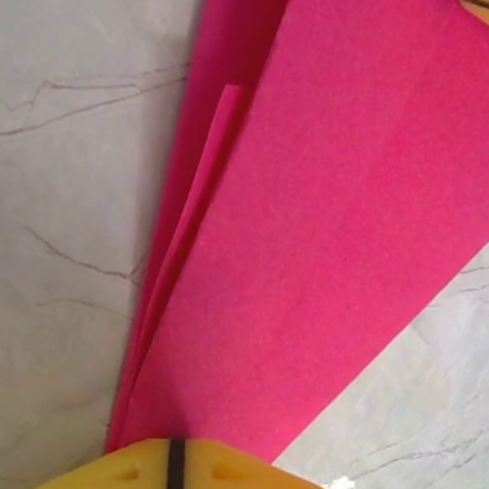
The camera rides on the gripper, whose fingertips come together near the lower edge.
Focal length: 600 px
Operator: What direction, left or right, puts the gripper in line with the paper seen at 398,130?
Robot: Right
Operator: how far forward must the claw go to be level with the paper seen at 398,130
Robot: 0.031 metres
